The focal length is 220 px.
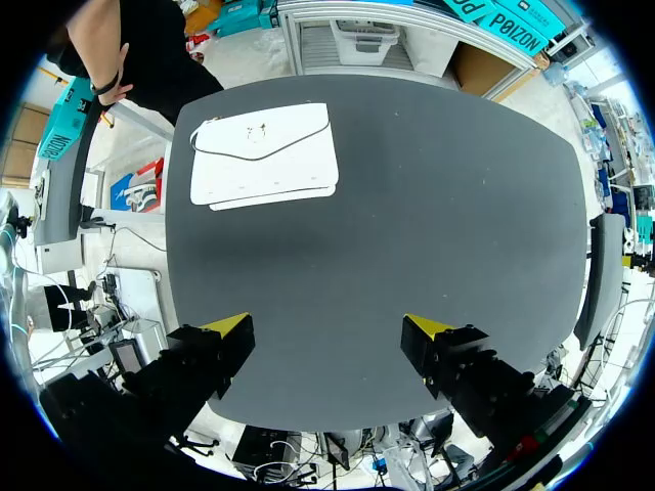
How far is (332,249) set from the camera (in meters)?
0.32

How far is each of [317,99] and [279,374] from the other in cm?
48.2

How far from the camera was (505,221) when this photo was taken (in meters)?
0.31

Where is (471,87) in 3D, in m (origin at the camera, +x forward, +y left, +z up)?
(0.820, -0.866, 0.939)

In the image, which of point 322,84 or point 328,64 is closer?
point 322,84

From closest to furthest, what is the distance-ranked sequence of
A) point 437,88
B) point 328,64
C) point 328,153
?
point 328,153, point 437,88, point 328,64

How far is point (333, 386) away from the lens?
0.33 metres

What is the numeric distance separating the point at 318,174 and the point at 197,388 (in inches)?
9.64

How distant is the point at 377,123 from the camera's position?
310mm

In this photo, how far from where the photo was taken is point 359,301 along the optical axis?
0.32m

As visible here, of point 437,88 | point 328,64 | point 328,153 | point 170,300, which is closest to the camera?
point 328,153

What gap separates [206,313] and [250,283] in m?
0.11

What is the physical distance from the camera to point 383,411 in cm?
33.1

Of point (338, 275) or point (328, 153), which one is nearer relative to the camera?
point (328, 153)

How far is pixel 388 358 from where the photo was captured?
0.33 m

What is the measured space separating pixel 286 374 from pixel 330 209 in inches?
11.52

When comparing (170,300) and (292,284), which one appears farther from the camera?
(170,300)

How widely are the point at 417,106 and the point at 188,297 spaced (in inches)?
20.95

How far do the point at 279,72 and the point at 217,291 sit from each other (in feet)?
4.50

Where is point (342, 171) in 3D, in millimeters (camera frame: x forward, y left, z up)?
(313, -23, 109)

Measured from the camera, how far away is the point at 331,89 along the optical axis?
30.8cm

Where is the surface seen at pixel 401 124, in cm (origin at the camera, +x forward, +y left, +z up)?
(30.9, -12.5, 20.1)

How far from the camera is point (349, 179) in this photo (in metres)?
0.31
